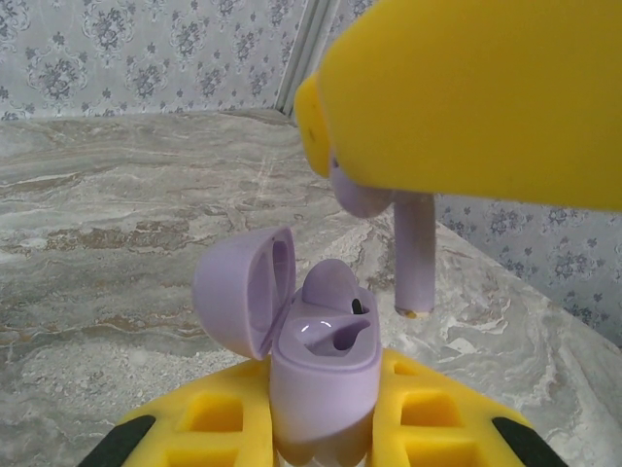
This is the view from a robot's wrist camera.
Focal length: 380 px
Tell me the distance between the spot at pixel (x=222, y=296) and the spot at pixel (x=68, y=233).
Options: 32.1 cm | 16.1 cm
32.1 cm
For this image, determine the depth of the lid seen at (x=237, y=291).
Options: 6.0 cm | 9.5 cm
6.0 cm
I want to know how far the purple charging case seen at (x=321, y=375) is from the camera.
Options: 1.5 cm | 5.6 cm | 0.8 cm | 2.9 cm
5.6 cm
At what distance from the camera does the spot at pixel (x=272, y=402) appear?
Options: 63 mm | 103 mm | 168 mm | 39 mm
63 mm
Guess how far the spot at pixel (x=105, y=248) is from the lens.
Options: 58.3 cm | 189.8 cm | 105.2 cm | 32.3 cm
32.3 cm
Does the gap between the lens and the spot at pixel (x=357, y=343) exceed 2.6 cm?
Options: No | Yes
Yes
